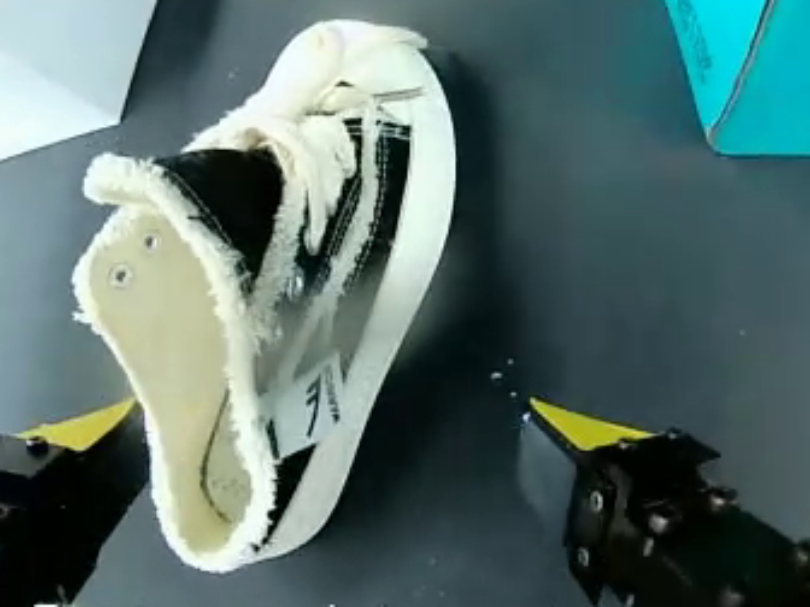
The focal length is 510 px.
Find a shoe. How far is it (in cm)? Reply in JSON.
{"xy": [251, 285], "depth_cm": 13.9}
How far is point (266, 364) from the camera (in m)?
0.149
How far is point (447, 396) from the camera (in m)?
0.207
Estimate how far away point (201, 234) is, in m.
0.130
